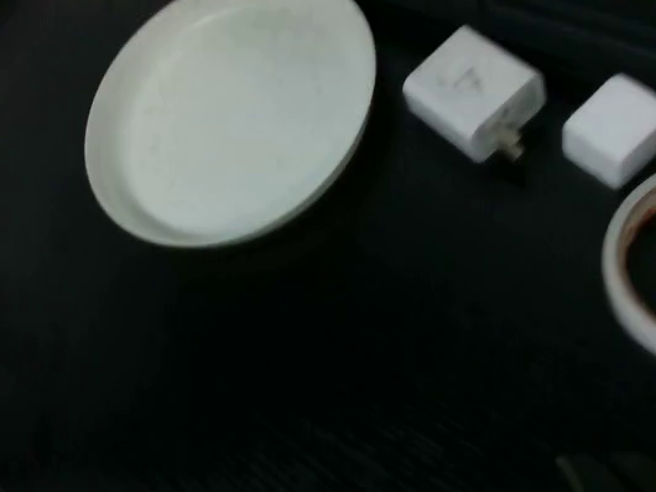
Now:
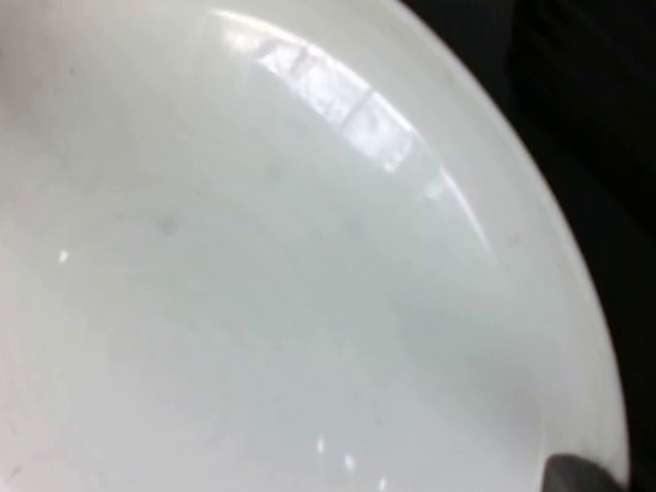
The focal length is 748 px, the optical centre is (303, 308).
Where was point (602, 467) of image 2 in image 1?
on the gripper
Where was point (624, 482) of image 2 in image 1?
on the gripper
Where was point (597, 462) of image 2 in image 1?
on the gripper
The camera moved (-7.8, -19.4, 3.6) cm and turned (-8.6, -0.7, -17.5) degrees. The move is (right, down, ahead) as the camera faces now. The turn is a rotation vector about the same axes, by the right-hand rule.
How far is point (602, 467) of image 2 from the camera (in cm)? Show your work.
Match in image 1: it moves with the camera, so can't triangulate
Depth by eye ≈ 10.9 cm
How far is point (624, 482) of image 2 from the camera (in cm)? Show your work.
Match in image 1: it moves with the camera, so can't triangulate
Depth by eye ≈ 10.5 cm
